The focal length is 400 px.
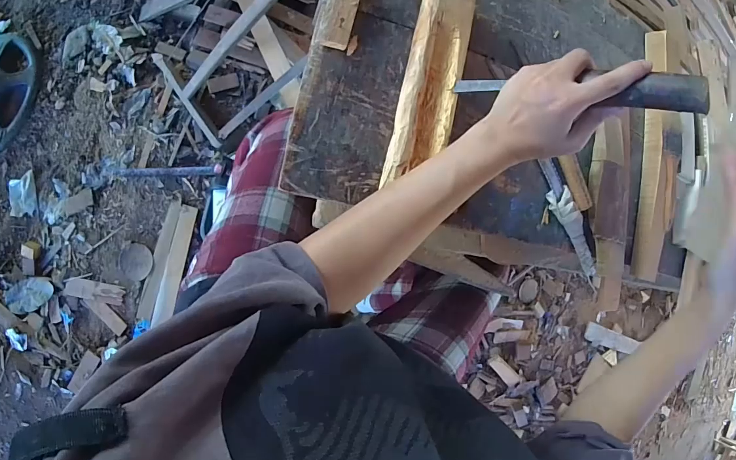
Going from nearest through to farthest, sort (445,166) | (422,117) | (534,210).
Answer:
(445,166)
(422,117)
(534,210)

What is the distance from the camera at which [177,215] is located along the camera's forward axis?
0.968 m

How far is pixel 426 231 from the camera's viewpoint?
0.346 metres

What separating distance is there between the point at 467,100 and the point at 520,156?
5.08 inches

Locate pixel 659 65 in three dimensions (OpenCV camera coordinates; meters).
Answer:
(0.471, -0.269, 0.486)

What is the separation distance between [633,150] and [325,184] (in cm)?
46.0

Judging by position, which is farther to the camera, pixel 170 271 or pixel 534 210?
pixel 170 271

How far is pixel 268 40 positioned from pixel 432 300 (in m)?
0.767

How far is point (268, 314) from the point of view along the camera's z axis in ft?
0.754

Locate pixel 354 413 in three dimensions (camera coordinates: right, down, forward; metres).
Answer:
(-0.007, 0.098, 0.201)

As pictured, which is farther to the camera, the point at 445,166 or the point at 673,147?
the point at 673,147

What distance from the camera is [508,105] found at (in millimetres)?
313

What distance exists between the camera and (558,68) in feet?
0.907

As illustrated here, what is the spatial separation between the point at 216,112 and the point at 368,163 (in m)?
0.782

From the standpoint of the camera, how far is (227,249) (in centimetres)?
50.4

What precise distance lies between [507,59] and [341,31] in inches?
8.04

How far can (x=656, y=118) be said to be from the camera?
479mm

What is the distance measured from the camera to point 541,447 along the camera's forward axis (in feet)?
1.097

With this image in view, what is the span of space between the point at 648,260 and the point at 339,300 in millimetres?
477

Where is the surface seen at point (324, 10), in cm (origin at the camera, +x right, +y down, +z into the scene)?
(-4.5, -22.1, 36.2)

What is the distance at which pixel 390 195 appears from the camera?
0.339 meters

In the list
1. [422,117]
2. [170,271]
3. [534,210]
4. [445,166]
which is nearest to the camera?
[445,166]
